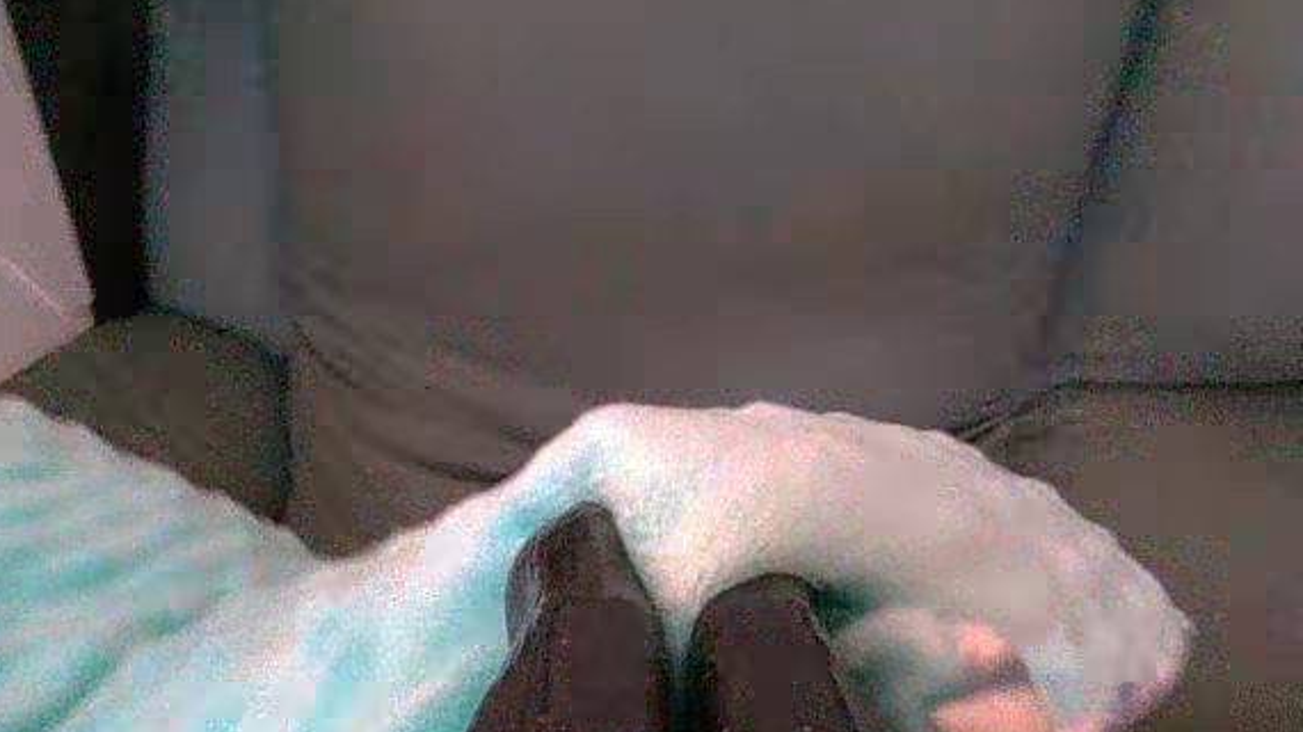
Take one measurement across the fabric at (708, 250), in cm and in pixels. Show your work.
Real size: about 50.9 cm
Edge pixels: (284, 250), (1064, 250)
Size in the image = 1064 - 284 = 780 px
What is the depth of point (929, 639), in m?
0.094
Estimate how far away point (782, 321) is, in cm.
54.5
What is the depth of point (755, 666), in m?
0.073
